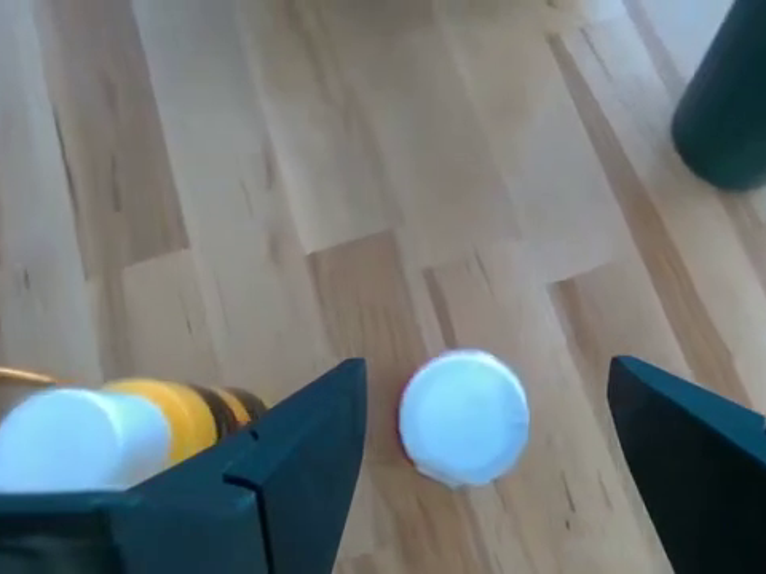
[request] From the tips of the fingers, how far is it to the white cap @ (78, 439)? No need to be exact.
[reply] Approximately 9 cm
